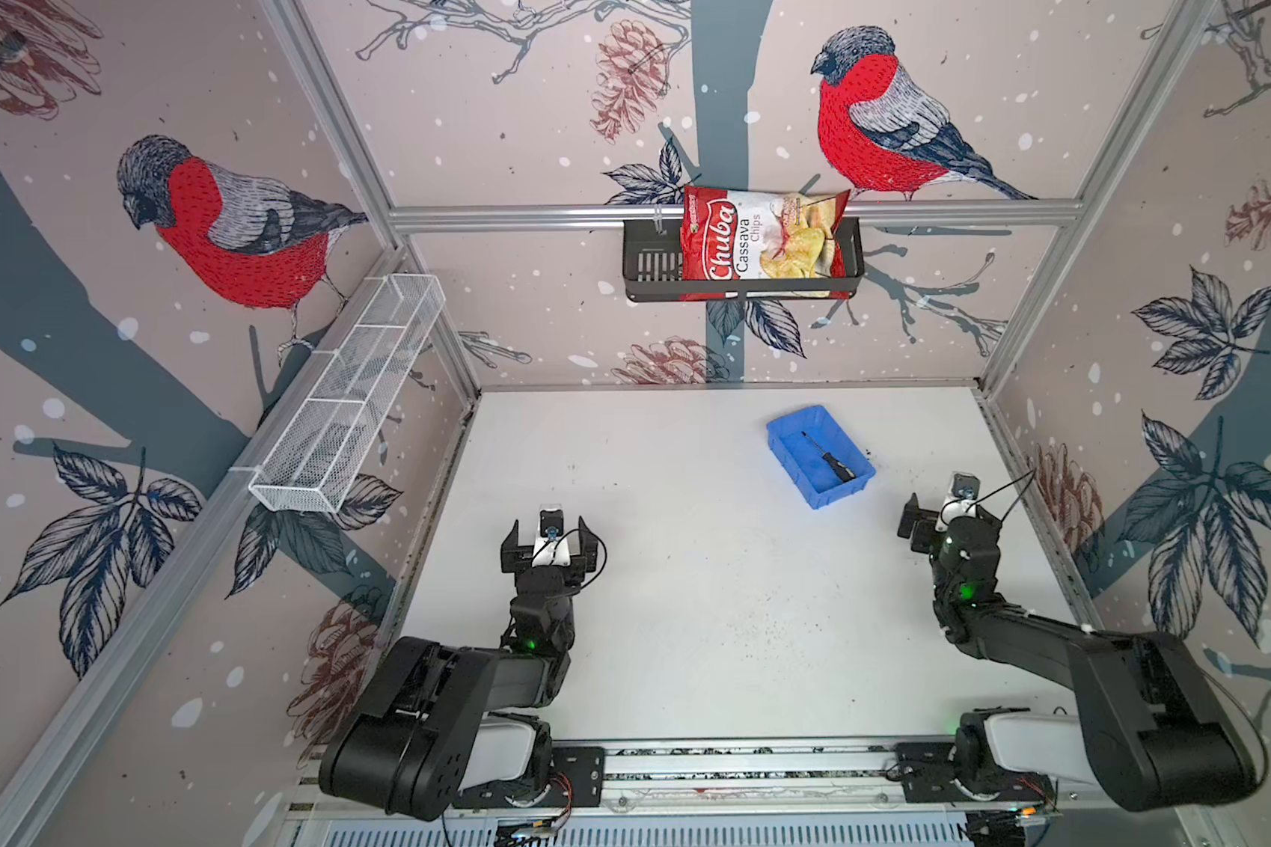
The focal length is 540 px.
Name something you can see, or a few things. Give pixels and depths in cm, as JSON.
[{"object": "black yellow handled screwdriver", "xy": [844, 474], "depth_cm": 105.3}, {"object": "red cassava chips bag", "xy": [726, 233], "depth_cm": 89.1}, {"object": "white wire mesh basket", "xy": [311, 468], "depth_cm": 70.8}, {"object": "blue plastic bin", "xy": [800, 440], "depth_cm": 112.6}]
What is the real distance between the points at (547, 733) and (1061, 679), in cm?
58.2
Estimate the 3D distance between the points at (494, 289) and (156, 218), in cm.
54.0
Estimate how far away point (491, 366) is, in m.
1.231
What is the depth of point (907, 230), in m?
1.004
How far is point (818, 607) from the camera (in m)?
0.905
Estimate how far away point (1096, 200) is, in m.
0.906
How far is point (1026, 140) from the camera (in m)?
0.875
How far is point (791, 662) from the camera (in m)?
0.850
